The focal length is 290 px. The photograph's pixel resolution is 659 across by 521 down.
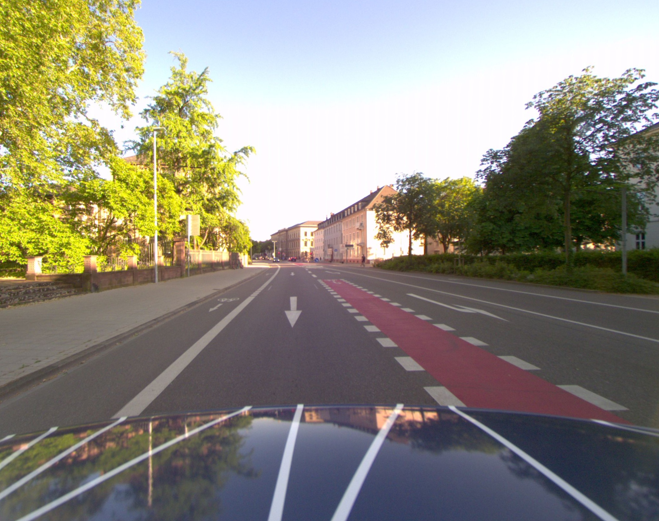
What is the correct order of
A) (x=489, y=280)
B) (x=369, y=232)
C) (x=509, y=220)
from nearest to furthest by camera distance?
(x=489, y=280)
(x=509, y=220)
(x=369, y=232)

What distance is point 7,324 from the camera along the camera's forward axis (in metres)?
6.21

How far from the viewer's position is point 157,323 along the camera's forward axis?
23.1 ft

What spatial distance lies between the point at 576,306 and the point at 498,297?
2.17 m

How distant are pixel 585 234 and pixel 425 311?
24.1 m

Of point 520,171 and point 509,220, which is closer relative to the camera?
point 520,171

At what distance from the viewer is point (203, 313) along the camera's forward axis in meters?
8.50

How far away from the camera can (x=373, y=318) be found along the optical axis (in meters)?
7.86

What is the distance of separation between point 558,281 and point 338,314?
12776mm

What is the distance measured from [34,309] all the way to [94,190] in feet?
26.1

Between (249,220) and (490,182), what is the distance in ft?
93.7

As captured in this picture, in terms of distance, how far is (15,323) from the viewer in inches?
248

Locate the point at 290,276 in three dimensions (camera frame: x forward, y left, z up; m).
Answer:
(23.83, 3.31, -1.32)

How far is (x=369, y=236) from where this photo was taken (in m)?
60.8

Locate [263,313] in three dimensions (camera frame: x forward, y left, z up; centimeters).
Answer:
(854, 199, -156)

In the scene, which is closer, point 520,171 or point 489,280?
point 520,171

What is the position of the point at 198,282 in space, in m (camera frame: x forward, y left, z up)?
(17.53, 8.17, -1.33)

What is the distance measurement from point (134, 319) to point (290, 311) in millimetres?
4214

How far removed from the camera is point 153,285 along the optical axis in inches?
589

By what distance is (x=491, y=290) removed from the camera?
1425 cm

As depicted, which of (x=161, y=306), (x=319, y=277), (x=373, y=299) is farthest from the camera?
(x=319, y=277)

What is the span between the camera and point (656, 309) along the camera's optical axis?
986cm
